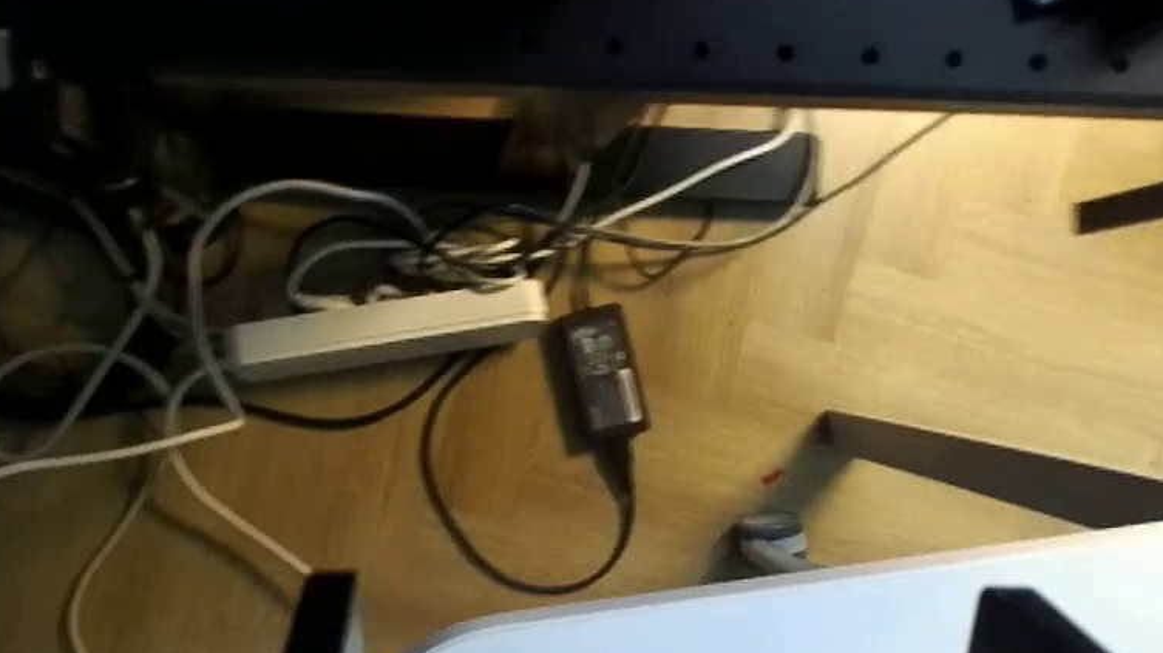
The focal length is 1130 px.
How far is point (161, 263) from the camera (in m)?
1.126
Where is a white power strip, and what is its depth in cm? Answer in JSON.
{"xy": [399, 329], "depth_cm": 110.0}
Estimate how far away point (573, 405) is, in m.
1.191
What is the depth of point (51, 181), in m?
1.120
